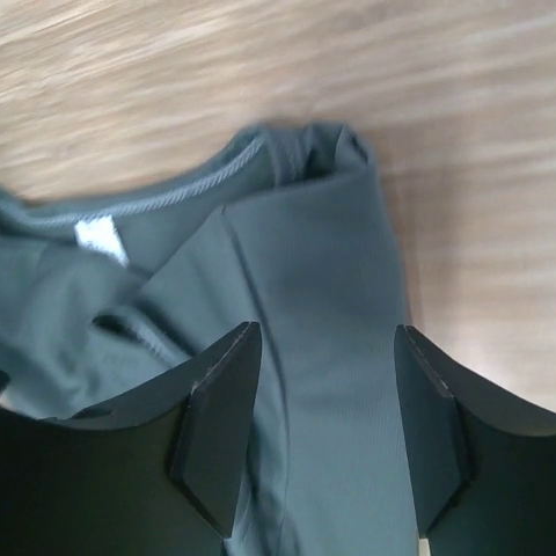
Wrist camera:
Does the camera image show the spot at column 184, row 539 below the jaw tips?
yes
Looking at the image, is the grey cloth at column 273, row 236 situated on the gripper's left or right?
left
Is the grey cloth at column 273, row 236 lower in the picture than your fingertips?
no
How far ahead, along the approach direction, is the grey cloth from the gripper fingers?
about 4.1 cm
